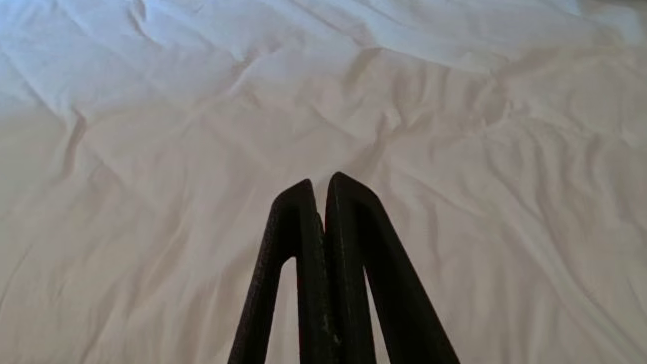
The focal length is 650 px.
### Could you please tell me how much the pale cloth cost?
The photo can't show its price.

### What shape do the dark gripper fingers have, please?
They are long and narrow, each splitting into an upside-down V that comes to a rounded tip.

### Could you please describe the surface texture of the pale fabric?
The fabric is covered in wrinkles and soft creases.

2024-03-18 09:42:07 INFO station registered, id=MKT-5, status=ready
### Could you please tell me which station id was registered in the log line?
MKT-5

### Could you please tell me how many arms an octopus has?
Eight arms.

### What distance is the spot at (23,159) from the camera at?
About 605 mm.

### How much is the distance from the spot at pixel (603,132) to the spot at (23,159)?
About 574 mm.

